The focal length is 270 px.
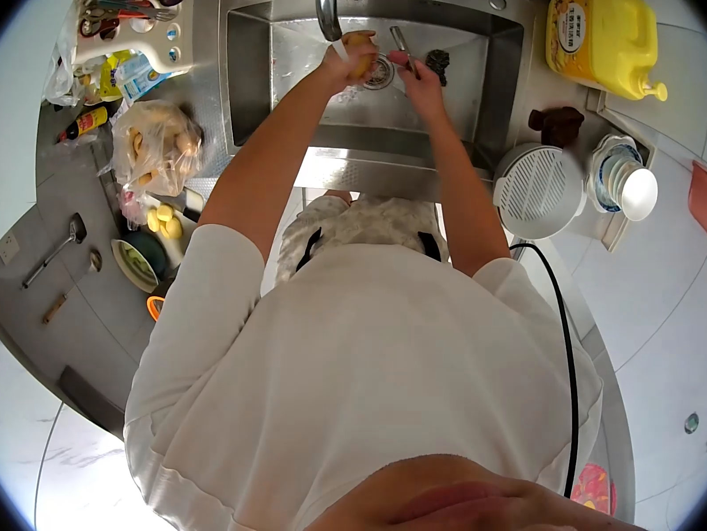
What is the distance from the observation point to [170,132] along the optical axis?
1.618 feet

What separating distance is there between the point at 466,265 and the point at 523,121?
35.2 centimetres

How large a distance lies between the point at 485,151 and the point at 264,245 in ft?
1.84

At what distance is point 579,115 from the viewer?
367mm

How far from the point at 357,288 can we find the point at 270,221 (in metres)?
0.14

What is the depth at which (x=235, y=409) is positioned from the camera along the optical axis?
6.84 inches

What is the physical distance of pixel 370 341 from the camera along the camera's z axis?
9.40 inches

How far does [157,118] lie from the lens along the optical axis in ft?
1.50

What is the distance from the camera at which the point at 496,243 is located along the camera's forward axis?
399mm

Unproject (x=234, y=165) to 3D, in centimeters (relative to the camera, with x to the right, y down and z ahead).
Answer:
(-14.6, -12.2, 29.4)

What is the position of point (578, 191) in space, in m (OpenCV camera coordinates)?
(0.529, -0.170, 0.462)

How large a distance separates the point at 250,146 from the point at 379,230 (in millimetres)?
291

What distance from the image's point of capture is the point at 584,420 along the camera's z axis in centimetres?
14.0

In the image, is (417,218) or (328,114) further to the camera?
(328,114)

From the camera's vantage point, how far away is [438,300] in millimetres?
290

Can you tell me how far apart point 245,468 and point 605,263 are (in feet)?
4.18

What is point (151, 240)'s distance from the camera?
0.82m

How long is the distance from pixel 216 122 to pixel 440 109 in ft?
1.70

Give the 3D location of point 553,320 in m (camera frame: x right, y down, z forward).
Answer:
(0.214, 0.059, 0.230)
